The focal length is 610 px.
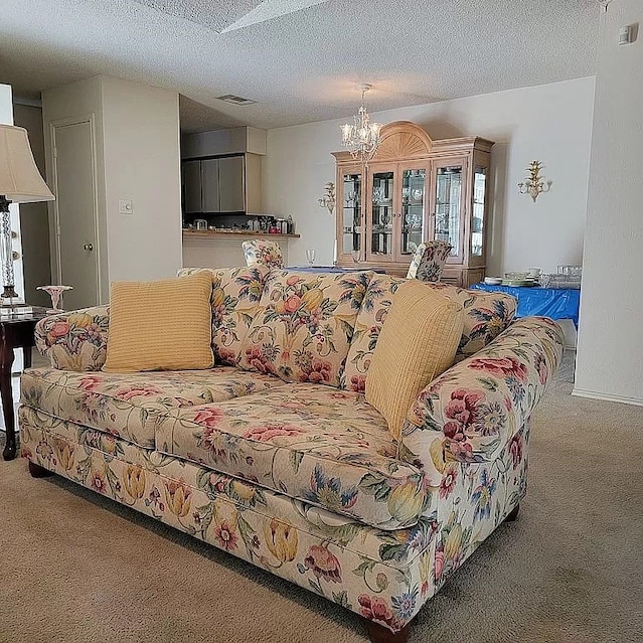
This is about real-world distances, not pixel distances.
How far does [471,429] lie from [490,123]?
4.94 metres

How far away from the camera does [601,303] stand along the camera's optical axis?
362cm

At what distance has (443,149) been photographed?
552 centimetres

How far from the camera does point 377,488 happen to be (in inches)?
54.7

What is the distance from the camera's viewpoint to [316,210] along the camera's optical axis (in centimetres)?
705

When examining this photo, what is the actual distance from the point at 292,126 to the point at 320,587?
20.8 ft

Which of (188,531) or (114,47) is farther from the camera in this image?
(114,47)

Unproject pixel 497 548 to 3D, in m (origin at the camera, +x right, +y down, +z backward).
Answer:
(0.55, 0.71, -1.91)

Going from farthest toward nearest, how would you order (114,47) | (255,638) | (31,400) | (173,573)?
(114,47) → (31,400) → (173,573) → (255,638)

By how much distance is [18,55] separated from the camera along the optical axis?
14.8ft

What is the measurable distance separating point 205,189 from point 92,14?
3.89 meters

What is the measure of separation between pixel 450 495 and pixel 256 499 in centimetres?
51

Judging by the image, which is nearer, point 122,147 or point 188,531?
point 188,531

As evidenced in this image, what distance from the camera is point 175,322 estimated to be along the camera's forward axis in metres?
2.51

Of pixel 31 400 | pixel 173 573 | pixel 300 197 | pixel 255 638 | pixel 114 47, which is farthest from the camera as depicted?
pixel 300 197

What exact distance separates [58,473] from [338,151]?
16.7ft

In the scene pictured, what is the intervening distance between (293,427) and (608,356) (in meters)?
2.62

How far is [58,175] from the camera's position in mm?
5559

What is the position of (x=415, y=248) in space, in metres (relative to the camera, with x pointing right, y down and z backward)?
(0.90, -0.71, -5.85)

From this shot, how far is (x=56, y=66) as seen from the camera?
482 cm

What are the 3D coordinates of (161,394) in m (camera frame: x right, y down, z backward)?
(-0.54, 0.25, -2.05)

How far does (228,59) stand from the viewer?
15.0 feet
